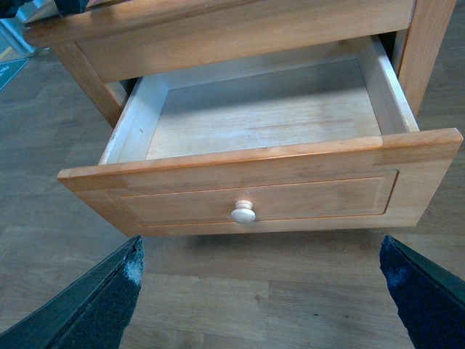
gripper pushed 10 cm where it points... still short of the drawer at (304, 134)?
Yes
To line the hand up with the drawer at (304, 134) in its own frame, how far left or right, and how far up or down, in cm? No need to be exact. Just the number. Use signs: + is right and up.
+9, -8
